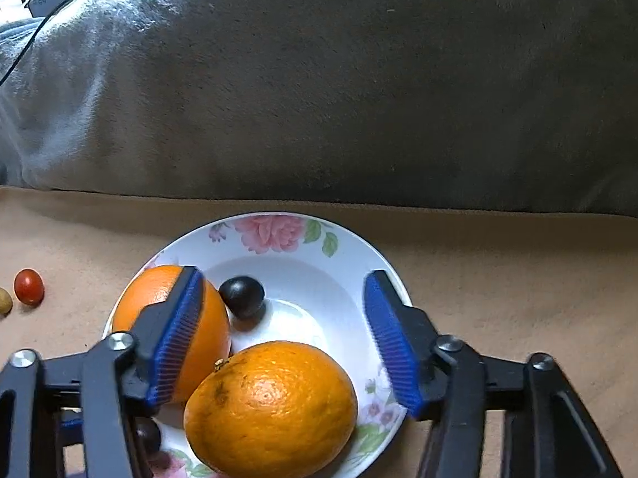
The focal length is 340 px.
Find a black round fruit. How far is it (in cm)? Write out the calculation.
Position in the image: (242, 295)
Edge pixels: (227, 279), (259, 311)
Size in the image = √((259 − 227)² + (311 − 279)²) = 45 px
Physical size ≈ 2.6 cm
Depth = focal length × physical size ÷ size in the image = 340 × 2.6 ÷ 45 = 19.6 cm
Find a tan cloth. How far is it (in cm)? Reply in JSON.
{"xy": [504, 288], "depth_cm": 16.5}
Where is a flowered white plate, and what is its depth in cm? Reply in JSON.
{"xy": [310, 265], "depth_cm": 20.3}
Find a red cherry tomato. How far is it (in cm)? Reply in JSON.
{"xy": [26, 285], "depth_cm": 23.5}
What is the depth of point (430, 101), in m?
0.164
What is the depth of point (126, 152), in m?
0.239
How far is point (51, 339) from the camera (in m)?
0.212
